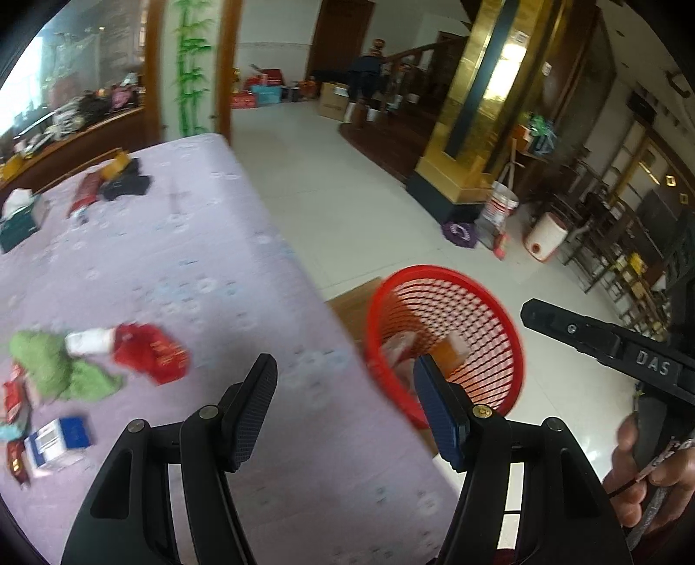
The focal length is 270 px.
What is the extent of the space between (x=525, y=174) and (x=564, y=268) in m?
1.066

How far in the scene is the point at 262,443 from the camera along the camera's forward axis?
19.4 cm

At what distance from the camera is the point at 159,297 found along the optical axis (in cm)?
25.8

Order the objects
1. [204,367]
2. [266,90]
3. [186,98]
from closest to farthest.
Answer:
[204,367] < [186,98] < [266,90]

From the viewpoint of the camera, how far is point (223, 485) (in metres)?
0.049

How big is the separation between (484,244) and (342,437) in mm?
2024

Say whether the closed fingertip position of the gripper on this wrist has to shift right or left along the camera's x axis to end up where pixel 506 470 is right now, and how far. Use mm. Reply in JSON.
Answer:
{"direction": "right", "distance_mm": 41}

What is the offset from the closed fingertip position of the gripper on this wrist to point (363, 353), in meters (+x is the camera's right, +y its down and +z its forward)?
(0.018, 0.032, 0.138)

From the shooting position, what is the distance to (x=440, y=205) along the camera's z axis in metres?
1.818

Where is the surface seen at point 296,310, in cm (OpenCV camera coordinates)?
(-5.3, 2.2, 28.4)

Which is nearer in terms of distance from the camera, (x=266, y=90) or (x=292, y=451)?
(x=292, y=451)

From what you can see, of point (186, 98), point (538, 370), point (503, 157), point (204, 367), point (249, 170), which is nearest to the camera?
point (204, 367)

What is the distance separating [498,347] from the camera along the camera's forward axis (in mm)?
313

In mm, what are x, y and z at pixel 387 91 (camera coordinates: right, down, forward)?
(482, -2288, 2451)

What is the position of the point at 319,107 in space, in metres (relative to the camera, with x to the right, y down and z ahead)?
(-0.358, -2.407, 2.942)

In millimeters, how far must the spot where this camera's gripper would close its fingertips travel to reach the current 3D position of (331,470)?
132

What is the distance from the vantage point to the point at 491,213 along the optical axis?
1.906 meters

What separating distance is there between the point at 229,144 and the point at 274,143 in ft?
5.620

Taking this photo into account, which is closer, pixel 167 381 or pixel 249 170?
pixel 167 381

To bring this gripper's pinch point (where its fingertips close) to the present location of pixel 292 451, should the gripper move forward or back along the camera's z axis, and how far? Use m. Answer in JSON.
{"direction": "forward", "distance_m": 0.063}

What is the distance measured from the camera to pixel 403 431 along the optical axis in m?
0.222

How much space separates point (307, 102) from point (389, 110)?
1.621 meters

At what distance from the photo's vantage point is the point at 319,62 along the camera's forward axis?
126.08 inches

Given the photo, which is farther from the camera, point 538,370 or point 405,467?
point 538,370

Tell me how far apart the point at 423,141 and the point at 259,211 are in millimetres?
2495

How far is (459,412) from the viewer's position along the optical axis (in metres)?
0.074

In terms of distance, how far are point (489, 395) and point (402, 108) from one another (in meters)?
3.266
